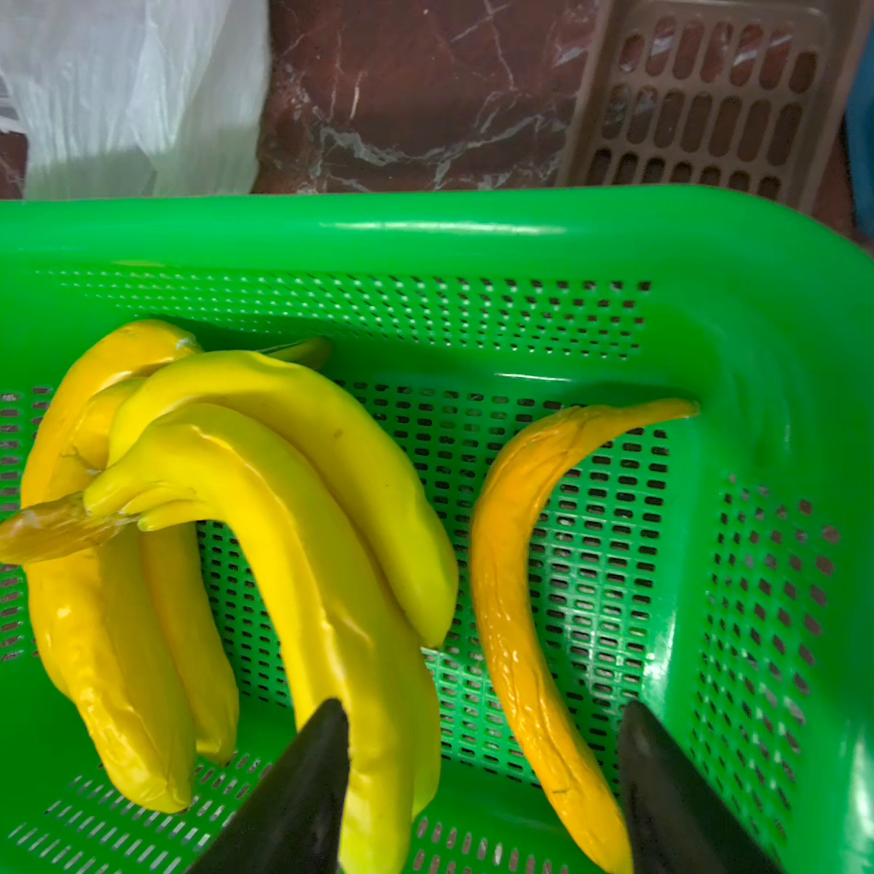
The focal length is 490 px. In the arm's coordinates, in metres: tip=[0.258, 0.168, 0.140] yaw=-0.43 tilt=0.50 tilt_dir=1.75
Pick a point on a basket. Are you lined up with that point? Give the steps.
Basket: pixel (749, 541)
Where the gripper would land: (568, 545)
Error right in the image ≈ 0.063 m
Error up in the image ≈ 0.016 m
Image right, in the arm's axes = (cos(yaw), sin(yaw)) = (cos(-0.43), sin(-0.43)) = (0.909, -0.417)
Image up, in the arm's axes = (-sin(yaw), cos(yaw)) = (0.417, 0.909)
Move = error right × image right + error up × image up = 0.063 × (0.909, -0.417) + 0.016 × (0.417, 0.909) = (0.064, -0.012) m
New position = tip + move = (0.258, 0.168) + (0.064, -0.012) = (0.322, 0.156) m
Distance to move = √(0.064² + (-0.012)²) = 0.065 m
Lined up (within 0.02 m)? 0.065 ≥ 0.02, so no
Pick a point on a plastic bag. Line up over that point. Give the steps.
Plastic bag: pixel (132, 86)
Where the gripper would land: (568, 545)
Error right in the image ≈ -0.240 m
Error up in the image ≈ 0.219 m
Image right, in the arm's axes = (cos(yaw), sin(yaw)) = (cos(-0.43), sin(-0.43)) = (0.909, -0.417)
Image up, in the arm's axes = (-sin(yaw), cos(yaw)) = (0.417, 0.909)
Move = error right × image right + error up × image up = -0.240 × (0.909, -0.417) + 0.219 × (0.417, 0.909) = (-0.127, 0.299) m
New position = tip + move = (0.258, 0.168) + (-0.127, 0.299) = (0.131, 0.467) m
Distance to move = √((-0.127)² + 0.299²) = 0.325 m
Already lined up (within 0.02 m)? 0.325 ≥ 0.02, so no
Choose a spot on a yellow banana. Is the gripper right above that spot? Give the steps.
Yellow banana: pixel (210, 465)
Where the gripper would land: (568, 545)
Error right in the image ≈ -0.103 m
Error up in the image ≈ 0.038 m
Image right, in the arm's axes = (cos(yaw), sin(yaw)) = (cos(-0.43), sin(-0.43)) = (0.909, -0.417)
Image up, in the arm's axes = (-sin(yaw), cos(yaw)) = (0.417, 0.909)
Move = error right × image right + error up × image up = -0.103 × (0.909, -0.417) + 0.038 × (0.417, 0.909) = (-0.078, 0.077) m
New position = tip + move = (0.258, 0.168) + (-0.078, 0.077) = (0.180, 0.245) m
Distance to move = √((-0.078)² + 0.077²) = 0.110 m
Lined up (within 0.02 m)? 0.110 ≥ 0.02, so no
